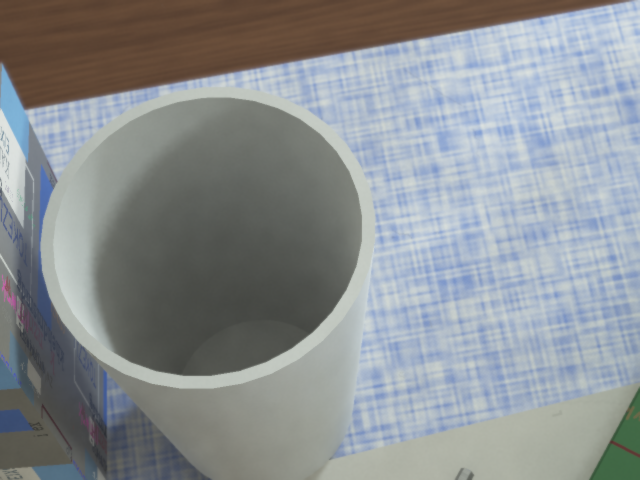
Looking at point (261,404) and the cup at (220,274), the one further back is the cup at (220,274).
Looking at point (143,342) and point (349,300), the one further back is point (143,342).
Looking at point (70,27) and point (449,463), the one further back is point (70,27).
